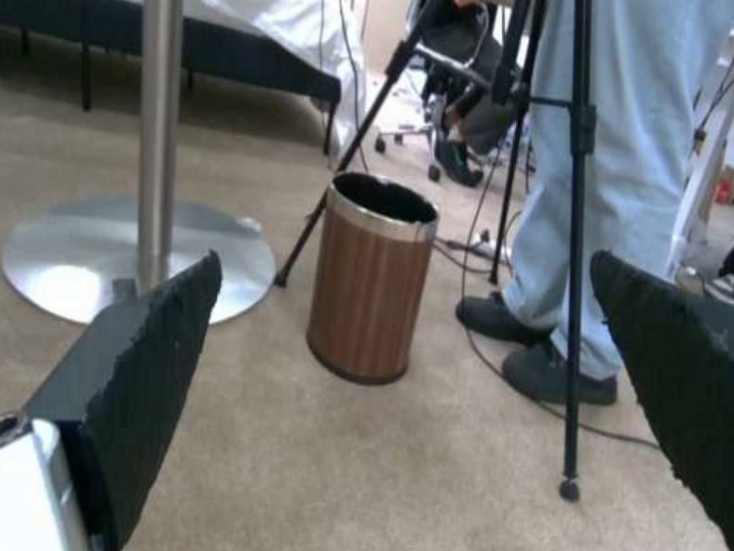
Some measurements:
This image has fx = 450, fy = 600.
how far the spot at 582,122 from the spot at 455,321
a) 37.4 in
b) 21.9 in
Answer: b
Roughly how far is the spot at 580,375 from the spot at 626,32 in the actual scene?
a) 11.0 in
b) 5.4 in
c) 22.2 in
d) 2.7 in
Answer: c
Which is nearer in depth, the spot at 449,360 or the spot at 333,49?
a) the spot at 449,360
b) the spot at 333,49
Answer: a
The spot at 626,32 vs the spot at 291,188, which is nearer the lens?
a) the spot at 291,188
b) the spot at 626,32
Answer: b
depth from camera for the spot at 580,375
a) 13.9 in
b) 24.0 in
c) 8.1 in
d) 41.3 in
Answer: d
I'd like to know the distance between the spot at 291,188 and the spot at 449,360.
a) 20.5 in
b) 35.1 in
c) 60.3 in
Answer: b
